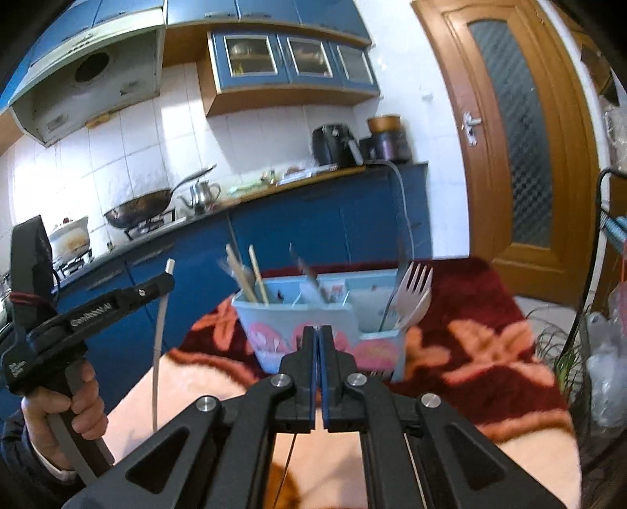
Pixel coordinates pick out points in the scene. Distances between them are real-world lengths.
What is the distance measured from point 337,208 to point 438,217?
83.0 centimetres

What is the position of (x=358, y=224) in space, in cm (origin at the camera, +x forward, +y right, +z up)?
(109.0, 20.7, 22.1)

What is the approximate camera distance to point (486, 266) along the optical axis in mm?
393

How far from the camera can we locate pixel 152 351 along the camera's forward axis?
0.671 metres

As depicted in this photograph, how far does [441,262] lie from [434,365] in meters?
0.277

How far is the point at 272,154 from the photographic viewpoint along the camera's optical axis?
1.286m

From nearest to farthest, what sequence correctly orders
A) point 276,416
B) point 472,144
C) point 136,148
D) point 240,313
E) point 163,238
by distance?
point 276,416
point 240,313
point 163,238
point 136,148
point 472,144

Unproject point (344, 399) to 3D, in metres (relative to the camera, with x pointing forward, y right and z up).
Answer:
(0.073, 0.010, -0.043)

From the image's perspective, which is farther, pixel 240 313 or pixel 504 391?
pixel 240 313

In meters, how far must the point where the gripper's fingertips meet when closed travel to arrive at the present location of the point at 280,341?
0.138

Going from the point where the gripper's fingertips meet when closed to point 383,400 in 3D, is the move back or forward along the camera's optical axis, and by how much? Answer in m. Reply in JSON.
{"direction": "back", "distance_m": 0.064}

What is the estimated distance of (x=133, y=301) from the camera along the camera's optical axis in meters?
0.141

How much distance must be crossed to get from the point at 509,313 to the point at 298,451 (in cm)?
32.5

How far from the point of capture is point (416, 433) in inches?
2.38

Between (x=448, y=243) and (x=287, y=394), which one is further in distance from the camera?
(x=448, y=243)

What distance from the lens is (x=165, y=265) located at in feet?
2.170

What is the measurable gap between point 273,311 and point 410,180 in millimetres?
1322

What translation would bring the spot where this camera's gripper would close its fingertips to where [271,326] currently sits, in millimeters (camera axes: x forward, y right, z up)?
(121, -47, -23)

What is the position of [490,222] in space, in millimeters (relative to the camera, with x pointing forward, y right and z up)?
(1046, 976, 274)

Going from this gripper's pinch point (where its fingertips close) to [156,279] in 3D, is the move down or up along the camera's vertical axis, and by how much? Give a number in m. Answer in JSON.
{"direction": "up", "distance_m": 0.030}

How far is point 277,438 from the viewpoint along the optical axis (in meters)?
0.196

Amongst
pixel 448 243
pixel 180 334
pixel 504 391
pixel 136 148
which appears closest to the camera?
pixel 504 391

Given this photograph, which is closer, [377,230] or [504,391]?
[504,391]

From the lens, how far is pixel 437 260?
0.467 metres

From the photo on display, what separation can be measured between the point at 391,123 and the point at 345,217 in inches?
29.21

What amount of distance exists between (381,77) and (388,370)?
1.772 metres

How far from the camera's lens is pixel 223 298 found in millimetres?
801
